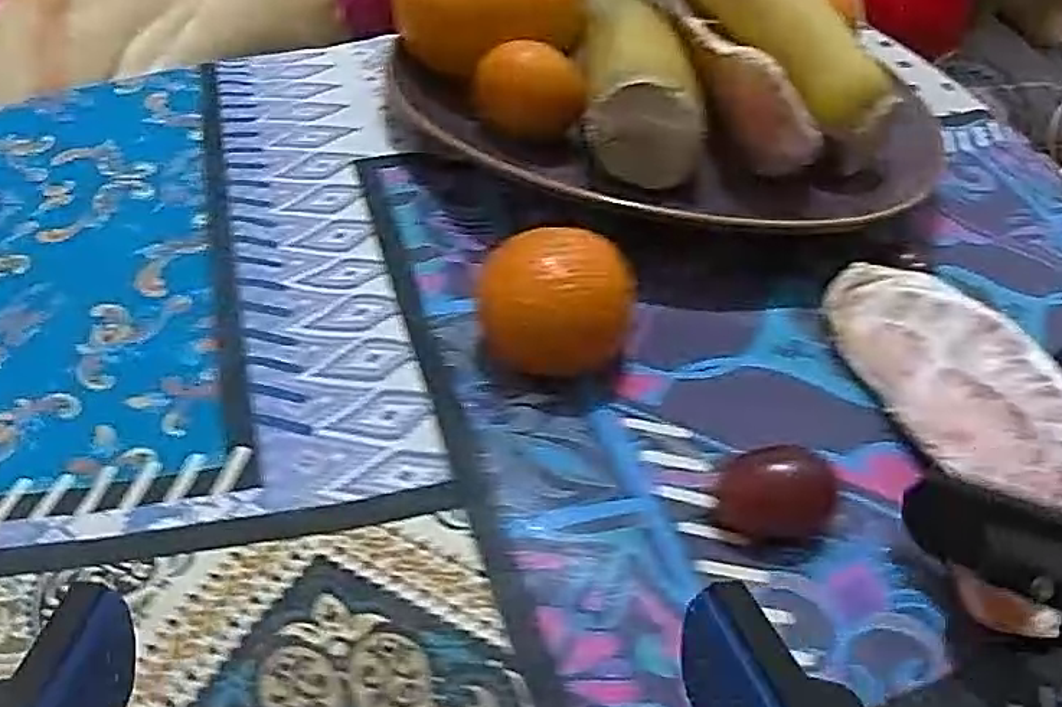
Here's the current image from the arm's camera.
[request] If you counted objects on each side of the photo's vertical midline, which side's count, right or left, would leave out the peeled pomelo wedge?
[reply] Left
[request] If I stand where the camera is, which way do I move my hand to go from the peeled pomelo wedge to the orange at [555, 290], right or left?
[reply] Left
